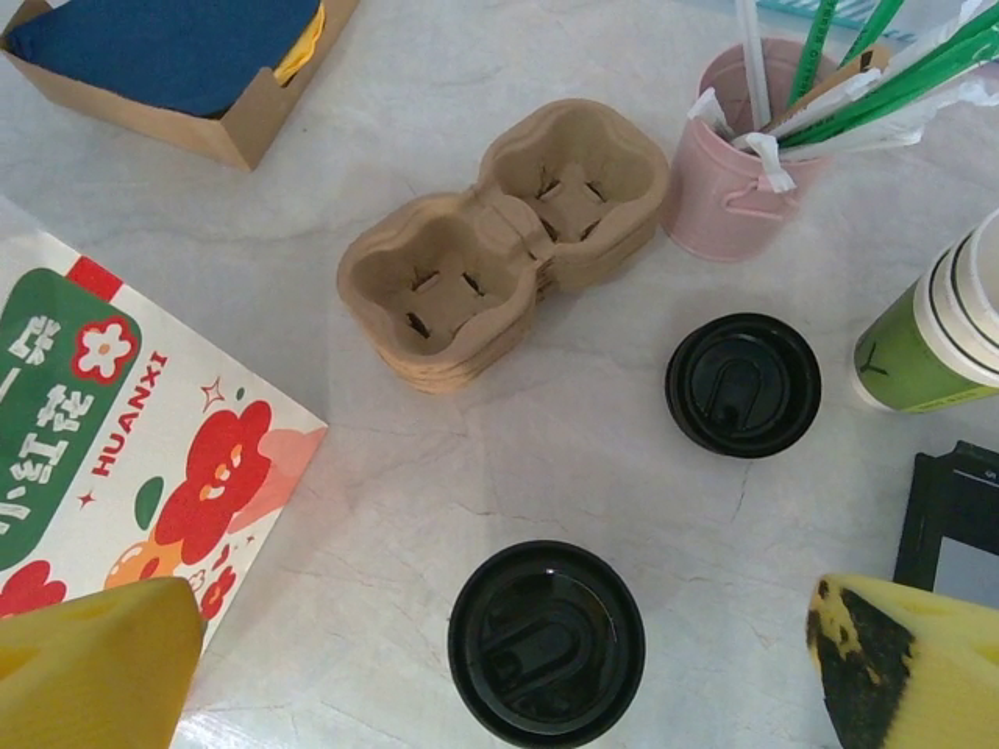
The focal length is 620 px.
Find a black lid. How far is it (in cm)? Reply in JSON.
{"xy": [547, 635], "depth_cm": 26.6}
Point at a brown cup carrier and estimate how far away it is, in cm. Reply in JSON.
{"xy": [442, 284], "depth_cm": 40.7}
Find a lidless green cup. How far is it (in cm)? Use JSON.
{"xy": [910, 365], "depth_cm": 35.0}
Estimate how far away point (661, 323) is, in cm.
43.9
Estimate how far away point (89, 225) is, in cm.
48.5
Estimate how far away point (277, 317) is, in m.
0.45
